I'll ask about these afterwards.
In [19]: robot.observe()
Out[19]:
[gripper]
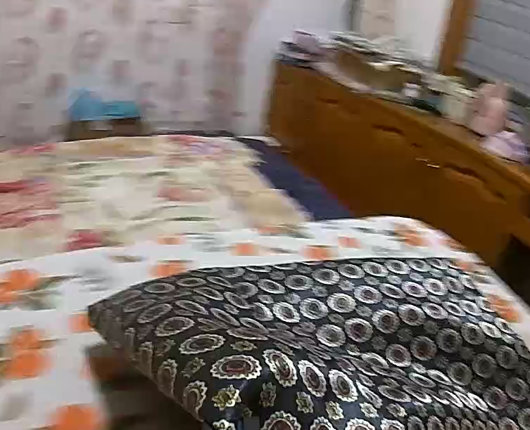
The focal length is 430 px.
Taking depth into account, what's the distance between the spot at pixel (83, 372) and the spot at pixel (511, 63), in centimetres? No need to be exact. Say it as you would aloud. one hundred ninety-seven centimetres
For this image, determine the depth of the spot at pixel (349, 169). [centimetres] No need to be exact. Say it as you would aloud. one hundred eighty-eight centimetres
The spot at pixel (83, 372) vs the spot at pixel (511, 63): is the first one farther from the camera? no
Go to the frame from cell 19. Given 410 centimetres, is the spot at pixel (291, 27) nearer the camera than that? yes
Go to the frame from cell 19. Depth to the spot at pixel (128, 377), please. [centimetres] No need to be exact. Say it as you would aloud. twenty-five centimetres
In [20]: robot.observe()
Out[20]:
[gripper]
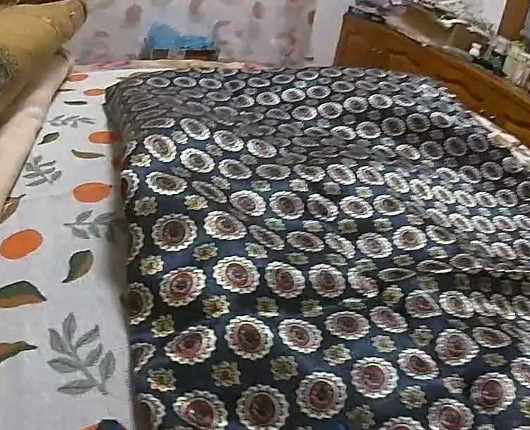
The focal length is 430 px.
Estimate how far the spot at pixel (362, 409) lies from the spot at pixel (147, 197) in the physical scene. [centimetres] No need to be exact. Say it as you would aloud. eleven centimetres
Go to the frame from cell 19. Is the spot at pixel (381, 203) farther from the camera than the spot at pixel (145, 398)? yes
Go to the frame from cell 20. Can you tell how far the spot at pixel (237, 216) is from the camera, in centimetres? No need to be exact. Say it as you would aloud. eighteen centimetres
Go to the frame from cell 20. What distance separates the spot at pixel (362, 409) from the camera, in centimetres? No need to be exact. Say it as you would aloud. twelve centimetres
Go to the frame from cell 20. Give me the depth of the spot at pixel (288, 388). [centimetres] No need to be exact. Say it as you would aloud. twelve centimetres
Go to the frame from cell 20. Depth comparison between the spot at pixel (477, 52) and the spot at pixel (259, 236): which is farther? the spot at pixel (477, 52)
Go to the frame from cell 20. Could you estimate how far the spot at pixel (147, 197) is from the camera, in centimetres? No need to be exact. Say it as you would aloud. seventeen centimetres
